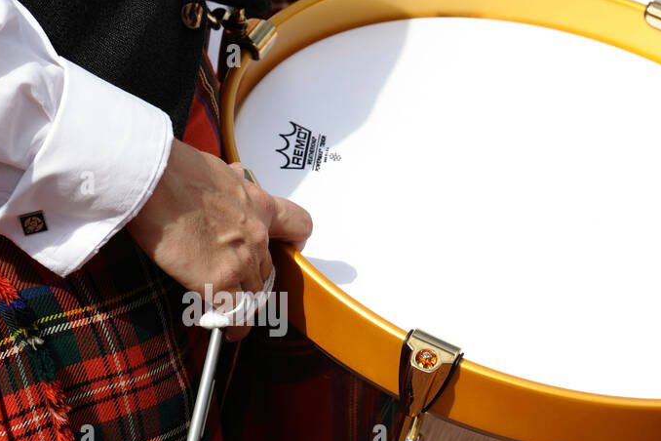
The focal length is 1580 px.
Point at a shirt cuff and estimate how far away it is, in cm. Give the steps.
Position in the image: (83, 173)
Edges: (27, 252), (138, 100)
Apparent size = √((138 − 27)² + (252 − 100)²) = 188 px
Physical size ≈ 11.2 cm
Depth = focal length × physical size ÷ apparent size = 1580 × 11.2 ÷ 188 = 94.1 cm
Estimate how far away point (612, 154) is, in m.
1.158
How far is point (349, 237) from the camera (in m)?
1.077
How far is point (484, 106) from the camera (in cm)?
117.8
